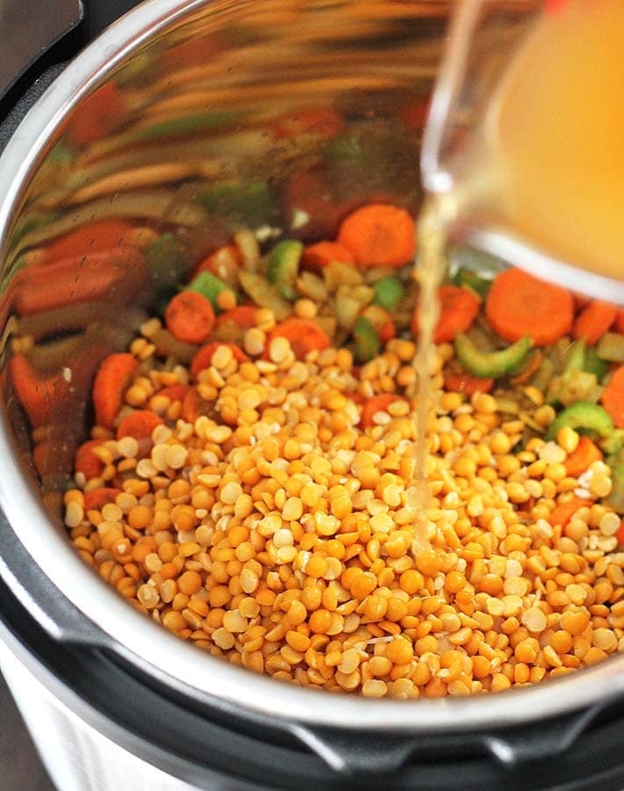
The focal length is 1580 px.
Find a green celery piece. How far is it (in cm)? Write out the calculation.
Position in the image: (491, 358)
Edges: (457, 357), (526, 358)
Apparent size = √((526 - 457)² + (358 - 357)²) = 69 px
True size ≈ 2.2 cm
Depth = focal length × true size / apparent size = 1580 × 2.2 / 69 = 50.4 cm
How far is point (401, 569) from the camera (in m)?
0.446
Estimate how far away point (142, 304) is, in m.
0.502
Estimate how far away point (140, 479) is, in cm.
48.5
